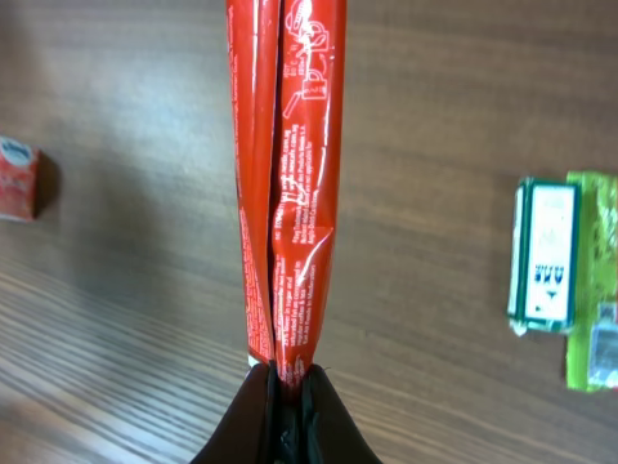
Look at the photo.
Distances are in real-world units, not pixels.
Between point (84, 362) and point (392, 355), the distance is 10.8 inches.
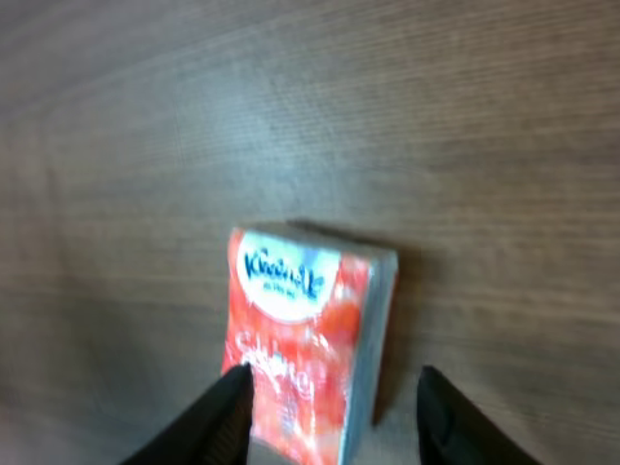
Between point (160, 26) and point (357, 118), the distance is 4.1 inches.
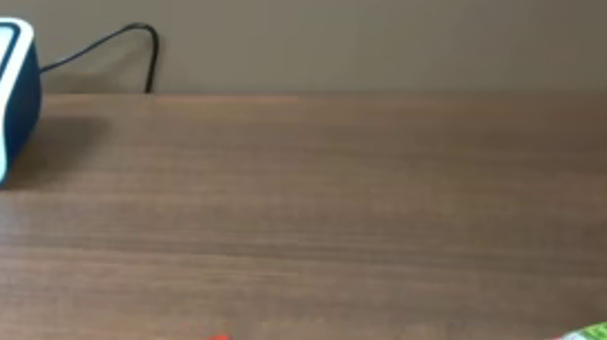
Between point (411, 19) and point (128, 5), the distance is 9.3 inches.
